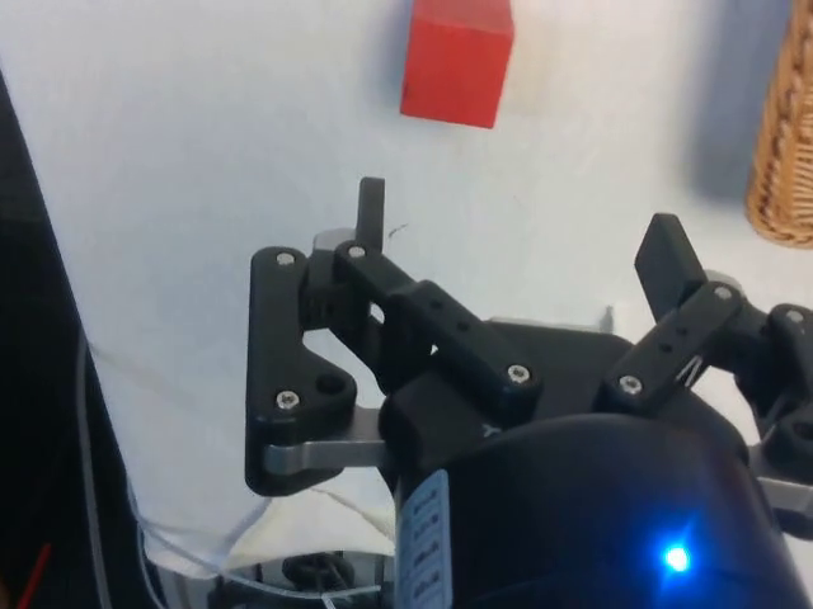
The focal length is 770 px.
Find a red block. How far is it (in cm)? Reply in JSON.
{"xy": [456, 65], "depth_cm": 37.5}
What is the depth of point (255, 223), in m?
0.499
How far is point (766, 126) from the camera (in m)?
0.373
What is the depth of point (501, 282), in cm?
52.0
